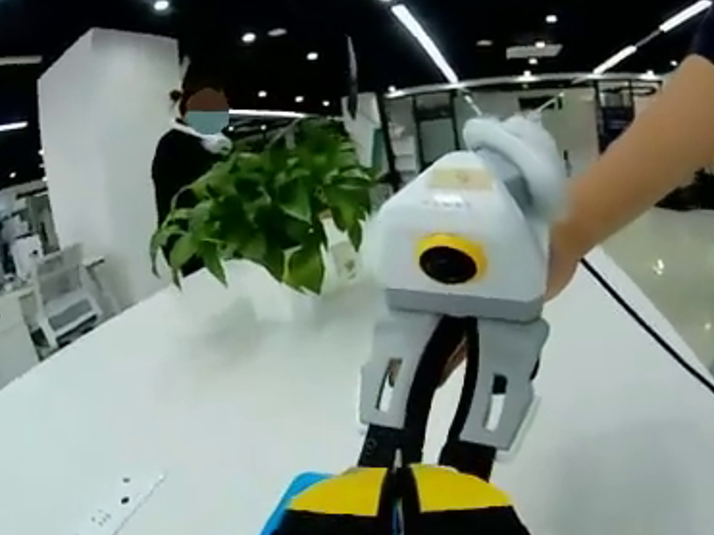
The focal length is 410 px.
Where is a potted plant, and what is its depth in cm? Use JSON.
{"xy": [262, 208], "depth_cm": 57.3}
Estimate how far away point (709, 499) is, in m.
0.206
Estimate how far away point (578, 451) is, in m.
0.304
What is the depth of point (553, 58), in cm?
486.3
